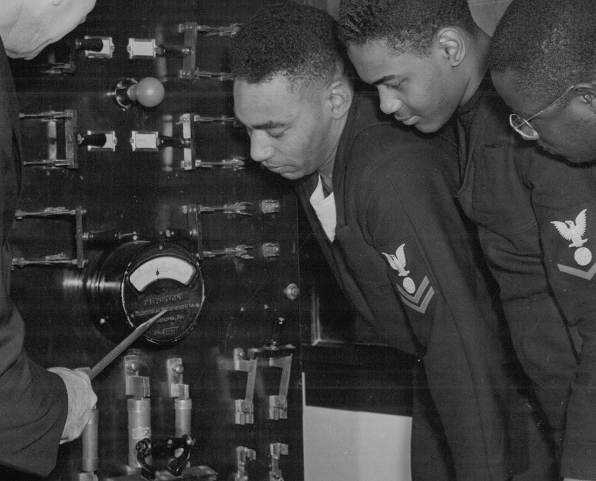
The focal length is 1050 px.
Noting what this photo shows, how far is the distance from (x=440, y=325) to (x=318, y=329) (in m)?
1.15

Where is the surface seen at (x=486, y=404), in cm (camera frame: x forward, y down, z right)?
(208, 32, 37)

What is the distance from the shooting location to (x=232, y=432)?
233 cm

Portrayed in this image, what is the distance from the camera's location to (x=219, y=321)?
7.63 feet

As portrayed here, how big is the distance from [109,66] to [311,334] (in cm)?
133

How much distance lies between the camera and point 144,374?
219cm

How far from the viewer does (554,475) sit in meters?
2.22

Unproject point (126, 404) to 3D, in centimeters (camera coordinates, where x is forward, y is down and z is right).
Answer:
(216, 34, -36)

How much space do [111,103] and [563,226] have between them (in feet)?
3.06

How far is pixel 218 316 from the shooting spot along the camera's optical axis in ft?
7.63

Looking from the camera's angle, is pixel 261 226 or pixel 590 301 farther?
pixel 261 226

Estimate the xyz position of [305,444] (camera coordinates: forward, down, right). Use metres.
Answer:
(3.52, 0.68, 0.02)

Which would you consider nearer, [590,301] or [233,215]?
[590,301]

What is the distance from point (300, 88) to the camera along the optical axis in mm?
2216

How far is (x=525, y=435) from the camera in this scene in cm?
224

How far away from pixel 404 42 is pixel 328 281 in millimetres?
1213

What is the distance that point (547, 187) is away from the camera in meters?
1.95

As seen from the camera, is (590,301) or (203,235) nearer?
(590,301)

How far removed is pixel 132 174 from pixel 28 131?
243 millimetres

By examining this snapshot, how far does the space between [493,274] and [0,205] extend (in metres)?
1.14

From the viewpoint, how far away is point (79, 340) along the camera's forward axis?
208 cm
